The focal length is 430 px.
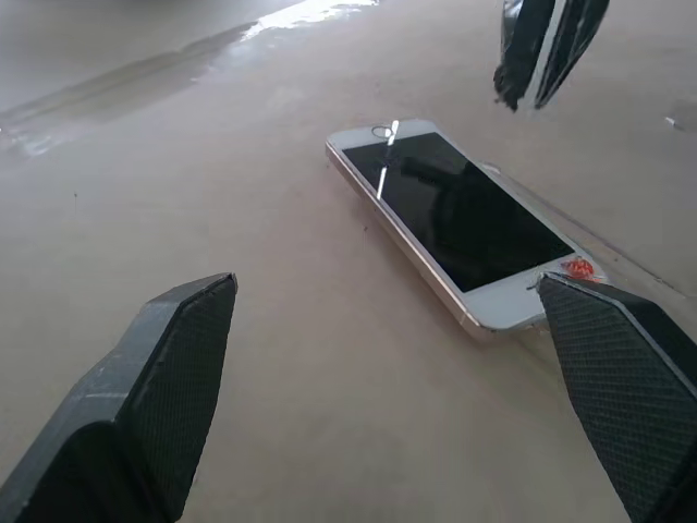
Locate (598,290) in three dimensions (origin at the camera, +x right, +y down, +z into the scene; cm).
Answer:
(4.7, 0.5, 8.0)

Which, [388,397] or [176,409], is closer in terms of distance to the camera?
[176,409]

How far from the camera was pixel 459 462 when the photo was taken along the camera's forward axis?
10.4 centimetres

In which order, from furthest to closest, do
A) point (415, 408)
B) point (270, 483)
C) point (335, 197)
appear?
point (335, 197) → point (415, 408) → point (270, 483)

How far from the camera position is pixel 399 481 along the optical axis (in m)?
0.10

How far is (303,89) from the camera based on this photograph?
256 millimetres

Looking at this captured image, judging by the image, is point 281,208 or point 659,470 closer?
point 659,470

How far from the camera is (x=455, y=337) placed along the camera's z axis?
5.43 inches

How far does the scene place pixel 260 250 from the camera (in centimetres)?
16.3

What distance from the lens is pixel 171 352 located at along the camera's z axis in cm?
6.7

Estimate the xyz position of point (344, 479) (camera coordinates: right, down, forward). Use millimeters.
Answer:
(-1, 51, 101)

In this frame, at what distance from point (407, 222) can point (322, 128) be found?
93mm

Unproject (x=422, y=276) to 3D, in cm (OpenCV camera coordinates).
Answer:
(2.6, 0.5, 15.7)

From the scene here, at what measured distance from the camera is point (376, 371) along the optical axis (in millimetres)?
128

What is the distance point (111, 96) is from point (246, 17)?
147mm

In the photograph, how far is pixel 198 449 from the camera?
0.245 feet

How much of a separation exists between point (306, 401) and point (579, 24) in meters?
0.15

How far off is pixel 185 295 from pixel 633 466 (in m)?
0.08

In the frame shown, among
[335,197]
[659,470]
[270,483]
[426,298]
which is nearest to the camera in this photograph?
[659,470]

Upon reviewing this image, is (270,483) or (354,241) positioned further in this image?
(354,241)

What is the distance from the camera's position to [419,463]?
0.346 ft
